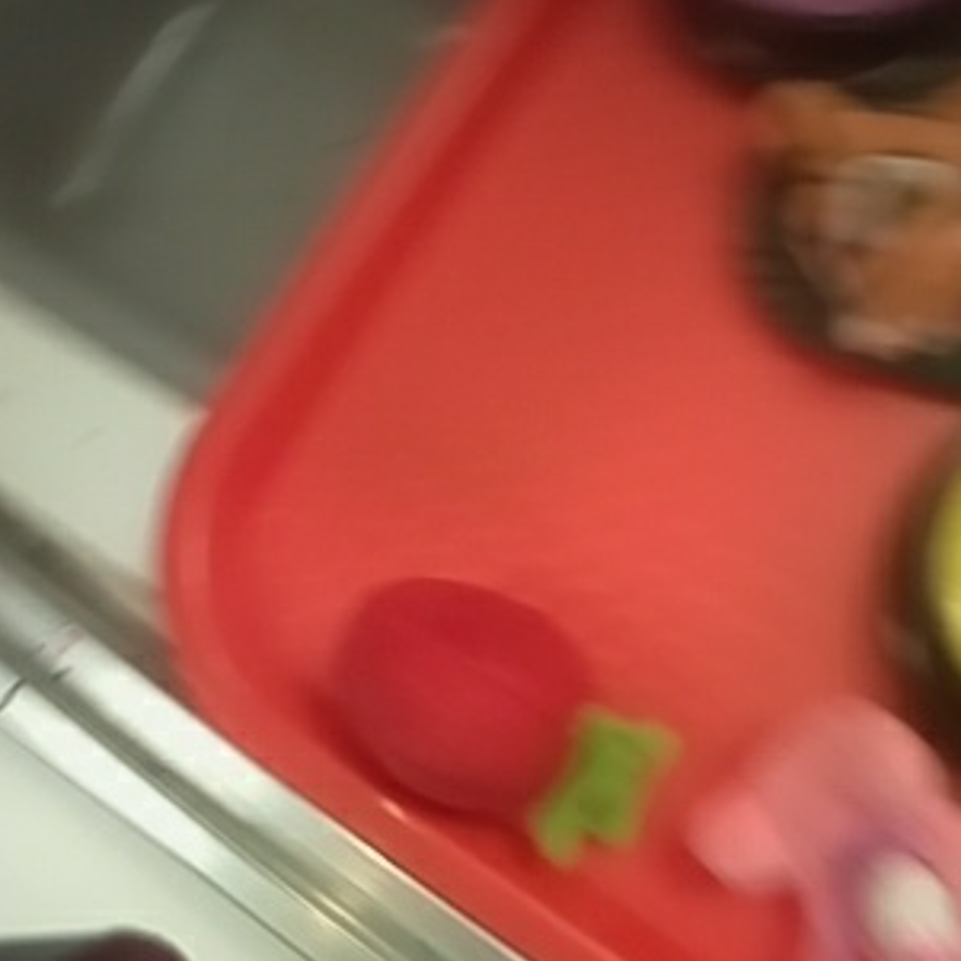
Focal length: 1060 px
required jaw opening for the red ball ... 0.050m
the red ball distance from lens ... 0.203m
